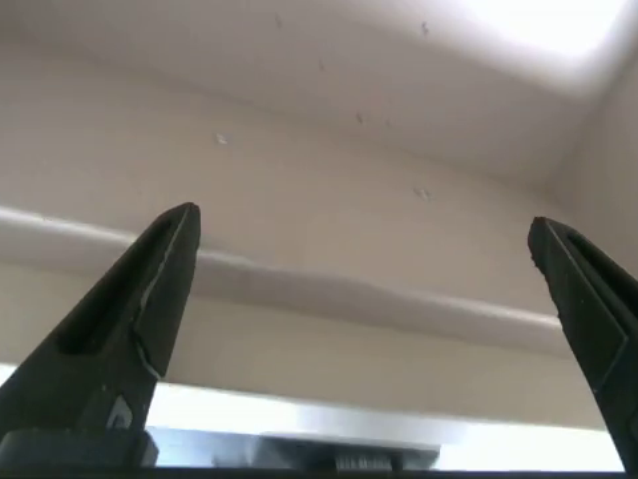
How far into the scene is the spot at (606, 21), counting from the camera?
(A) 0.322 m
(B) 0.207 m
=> B
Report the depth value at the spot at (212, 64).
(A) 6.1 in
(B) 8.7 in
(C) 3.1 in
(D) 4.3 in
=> B
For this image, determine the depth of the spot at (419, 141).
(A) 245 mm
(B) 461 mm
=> A
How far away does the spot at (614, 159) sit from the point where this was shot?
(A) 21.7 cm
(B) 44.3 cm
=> A
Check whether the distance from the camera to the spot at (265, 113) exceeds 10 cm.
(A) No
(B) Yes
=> B
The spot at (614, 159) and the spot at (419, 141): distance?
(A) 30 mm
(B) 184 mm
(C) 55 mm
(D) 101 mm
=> D
